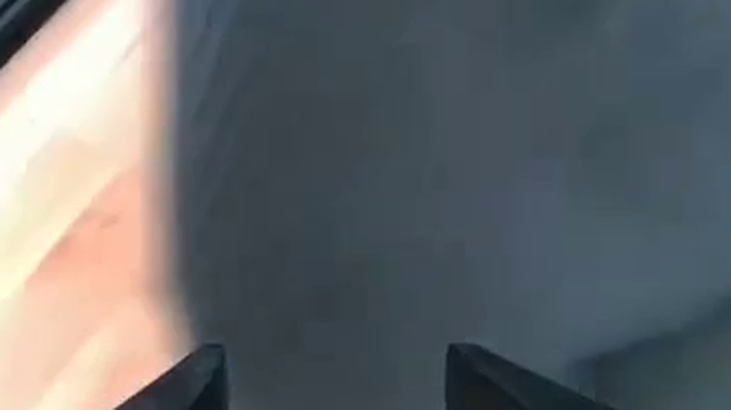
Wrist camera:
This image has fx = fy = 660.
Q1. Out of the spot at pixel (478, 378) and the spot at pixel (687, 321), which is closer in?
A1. The spot at pixel (478, 378) is nearer.

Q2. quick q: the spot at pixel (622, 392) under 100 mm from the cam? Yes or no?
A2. No

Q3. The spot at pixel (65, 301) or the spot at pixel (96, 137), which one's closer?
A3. The closer one is the spot at pixel (65, 301).

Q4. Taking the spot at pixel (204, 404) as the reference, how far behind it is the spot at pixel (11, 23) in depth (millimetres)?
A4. Approximately 290 mm.

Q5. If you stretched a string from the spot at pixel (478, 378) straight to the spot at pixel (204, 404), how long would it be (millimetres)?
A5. It's about 39 mm.

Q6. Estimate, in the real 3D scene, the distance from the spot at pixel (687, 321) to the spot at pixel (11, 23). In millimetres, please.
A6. ~378 mm

